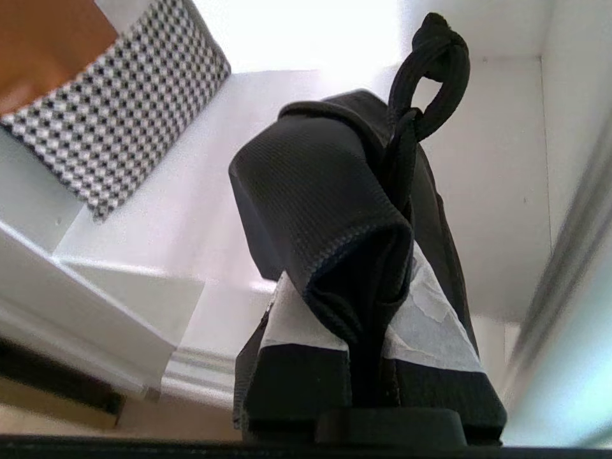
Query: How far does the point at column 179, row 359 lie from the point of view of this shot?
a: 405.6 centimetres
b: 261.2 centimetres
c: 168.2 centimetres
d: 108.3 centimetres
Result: d
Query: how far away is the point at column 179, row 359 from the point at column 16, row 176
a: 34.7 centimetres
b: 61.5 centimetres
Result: b
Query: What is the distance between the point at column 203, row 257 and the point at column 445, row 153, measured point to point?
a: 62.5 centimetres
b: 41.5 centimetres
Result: b
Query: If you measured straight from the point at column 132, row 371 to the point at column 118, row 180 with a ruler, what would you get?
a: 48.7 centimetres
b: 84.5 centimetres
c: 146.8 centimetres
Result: a
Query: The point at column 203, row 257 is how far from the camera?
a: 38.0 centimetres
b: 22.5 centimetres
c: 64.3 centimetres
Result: c
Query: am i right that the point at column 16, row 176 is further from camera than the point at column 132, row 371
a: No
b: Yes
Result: a
